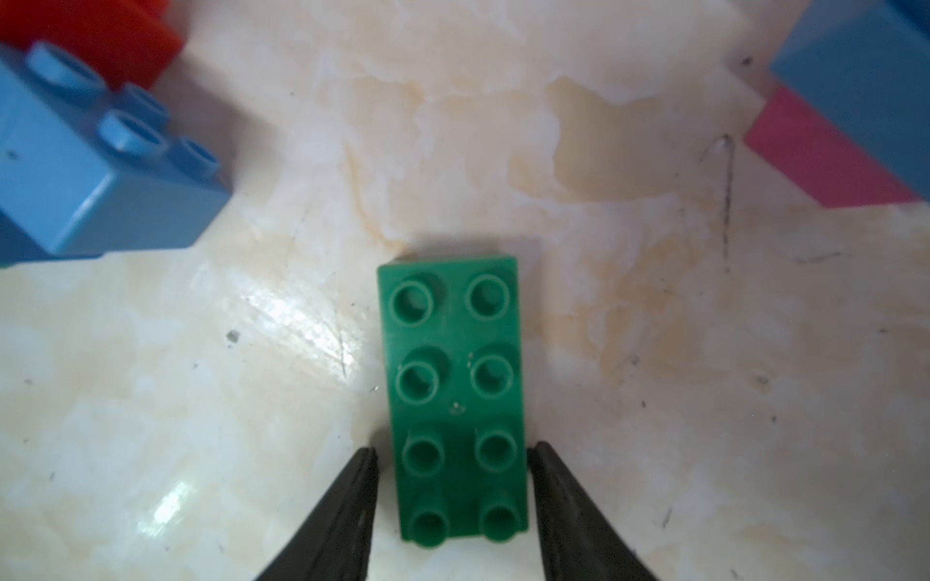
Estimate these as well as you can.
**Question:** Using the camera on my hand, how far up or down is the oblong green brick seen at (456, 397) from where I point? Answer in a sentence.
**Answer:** Nudge it 1.2 in up.

